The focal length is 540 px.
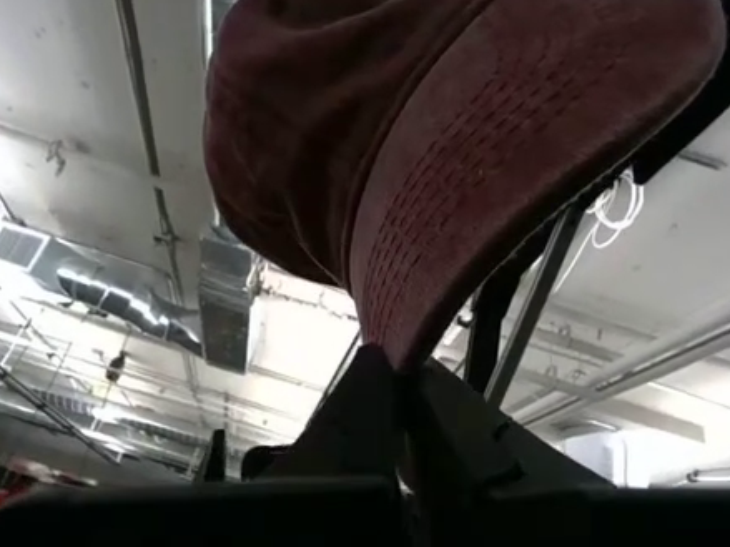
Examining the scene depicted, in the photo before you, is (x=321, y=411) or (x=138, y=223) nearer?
(x=321, y=411)

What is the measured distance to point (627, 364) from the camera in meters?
3.109

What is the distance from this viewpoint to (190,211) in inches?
125.76

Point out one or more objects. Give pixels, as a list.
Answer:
- cap [451, 127]

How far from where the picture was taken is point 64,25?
2266 millimetres

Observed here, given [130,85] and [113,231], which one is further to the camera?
[113,231]

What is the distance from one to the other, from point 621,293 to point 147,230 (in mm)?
2862

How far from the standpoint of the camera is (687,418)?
383.9 cm

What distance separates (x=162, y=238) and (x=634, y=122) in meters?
3.657

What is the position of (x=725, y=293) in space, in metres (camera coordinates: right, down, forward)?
(1.828, 0.102, 2.737)

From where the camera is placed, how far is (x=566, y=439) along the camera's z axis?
443.2 centimetres

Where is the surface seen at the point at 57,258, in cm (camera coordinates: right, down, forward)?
(-203.4, -9.9, 350.3)

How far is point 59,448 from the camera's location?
18.053 feet

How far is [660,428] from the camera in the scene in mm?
4032

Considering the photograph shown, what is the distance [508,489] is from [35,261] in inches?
157.82

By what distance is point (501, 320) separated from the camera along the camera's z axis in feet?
2.575

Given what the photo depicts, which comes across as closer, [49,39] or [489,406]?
[489,406]

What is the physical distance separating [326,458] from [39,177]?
3.737 m
